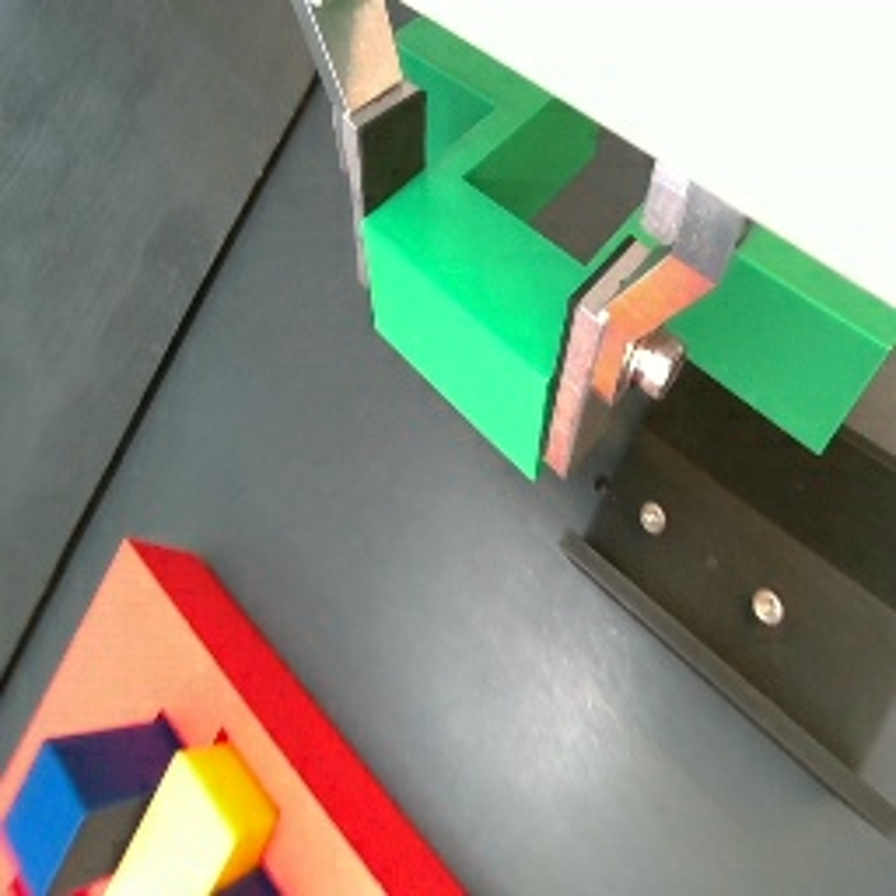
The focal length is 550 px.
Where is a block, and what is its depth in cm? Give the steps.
Location: (211, 824)
Edge pixels: (148, 808), (253, 863)
Size in pixels = sqrt((253 - 148)**2 + (863 - 808)**2) = 119 px
Physical size ~ 4.4 cm
Distance from the camera = focal length * physical size / size in pixels = 550 * 4.4 / 119 = 20.3 cm
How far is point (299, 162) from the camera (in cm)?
36.2
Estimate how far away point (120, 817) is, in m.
0.207
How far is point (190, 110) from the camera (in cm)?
33.9
